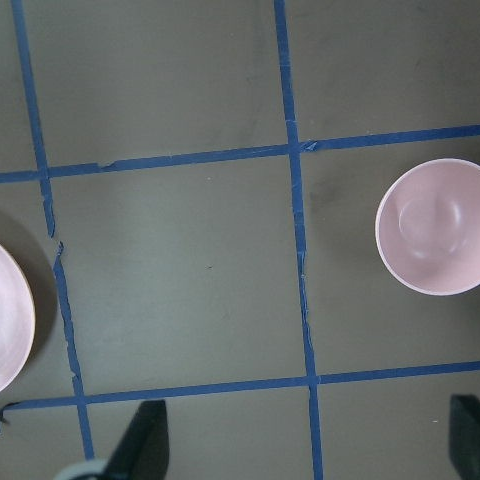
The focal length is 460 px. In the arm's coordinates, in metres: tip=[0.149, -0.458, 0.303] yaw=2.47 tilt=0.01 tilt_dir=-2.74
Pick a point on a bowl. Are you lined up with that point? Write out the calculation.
Bowl: at (445, 214)
Spot straight below the gripper: (284, 271)
Gap right in the image ≈ 0.157 m
Gap up in the image ≈ 0.053 m
Image right, in the arm's axes = (cos(yaw), sin(yaw)) = (cos(2.47), sin(2.47)) = (-0.783, 0.622)
Image up, in the arm's axes = (-sin(yaw), cos(yaw)) = (-0.622, -0.783)
Move = gap right × image right + gap up × image up = 0.157 × (-0.783, 0.622) + 0.053 × (-0.622, -0.783) = (-0.156, 0.056) m
Target = tip + move = (0.149, -0.458) + (-0.156, 0.056) = (-0.007, -0.402) m
Length of the move = √((-0.156)² + 0.056²) = 0.166 m
Lined up (within 0.02 m)? 0.166 ≥ 0.02, so no
